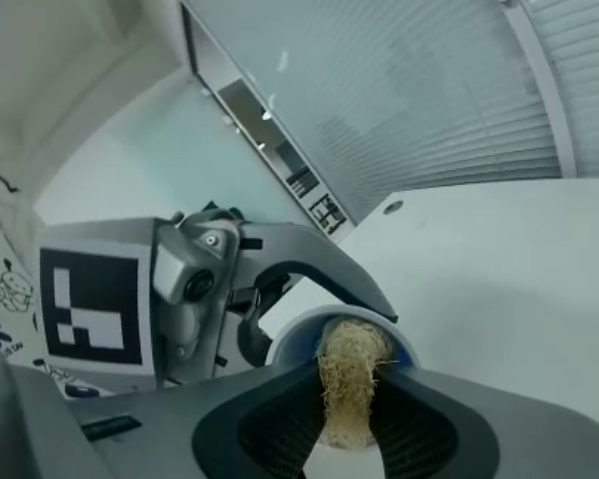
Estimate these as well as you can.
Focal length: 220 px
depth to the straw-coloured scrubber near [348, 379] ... 9 cm.
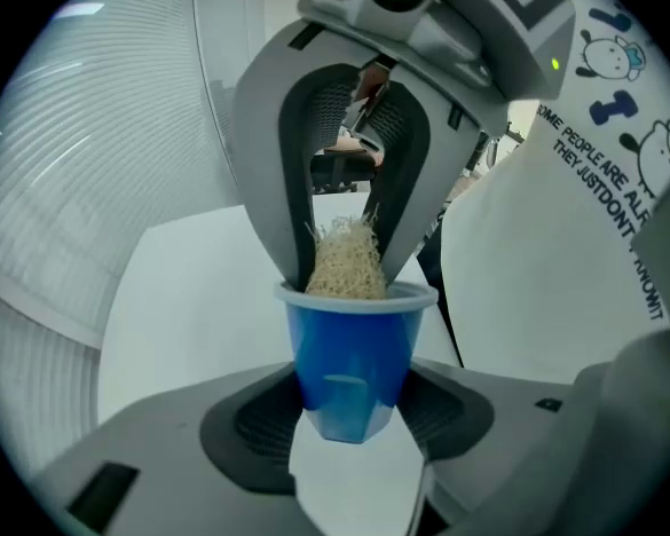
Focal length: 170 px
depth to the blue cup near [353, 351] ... 6 cm.
